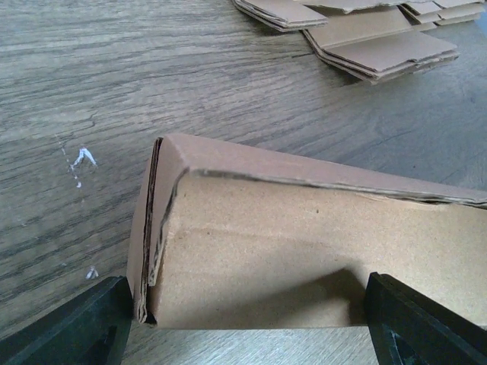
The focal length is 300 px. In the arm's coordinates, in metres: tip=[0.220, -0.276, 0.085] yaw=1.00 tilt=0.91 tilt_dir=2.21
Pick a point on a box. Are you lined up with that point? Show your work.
Box: at (251, 237)
Going straight down, the gripper lands at: (248, 293)
Offset right in the picture ≈ -0.009 m
Offset up in the picture ≈ 0.013 m
Picture right, in the arm's axes = (cos(yaw), sin(yaw)) = (cos(1.00), sin(1.00)) = (0.540, 0.841)
Picture up, in the arm's axes = (-sin(yaw), cos(yaw)) = (-0.841, 0.540)
Move = offset right * picture right + offset up * picture up = -0.009 * (0.540, 0.841) + 0.013 * (-0.841, 0.540) = (-0.016, -0.001) m
Goal = tip + move = (0.220, -0.276) + (-0.016, -0.001) = (0.204, -0.277) m
Length of the move = sqrt((-0.016)^2 + (-0.001)^2) = 0.016 m
Lined up (within 0.02 m)? 0.016 < 0.02, so yes
